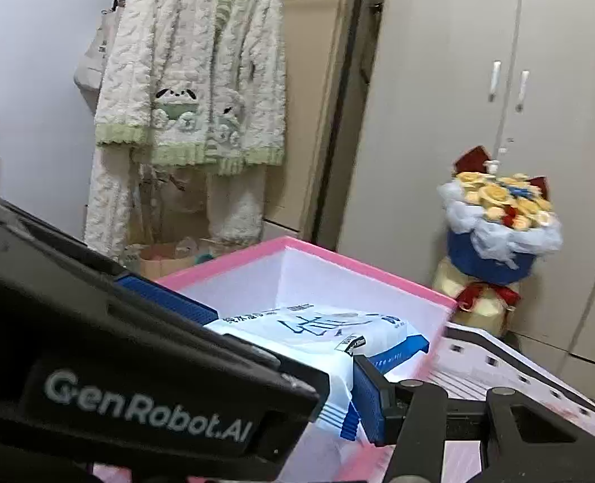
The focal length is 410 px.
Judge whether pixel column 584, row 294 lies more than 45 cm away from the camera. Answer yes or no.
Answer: Yes.
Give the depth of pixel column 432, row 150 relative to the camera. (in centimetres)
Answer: 100.1
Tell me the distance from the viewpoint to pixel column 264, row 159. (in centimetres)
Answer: 117.0
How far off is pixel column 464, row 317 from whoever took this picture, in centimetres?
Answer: 81.9
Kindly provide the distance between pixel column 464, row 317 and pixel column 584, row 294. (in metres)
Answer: 0.380
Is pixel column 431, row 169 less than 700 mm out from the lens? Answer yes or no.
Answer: No.
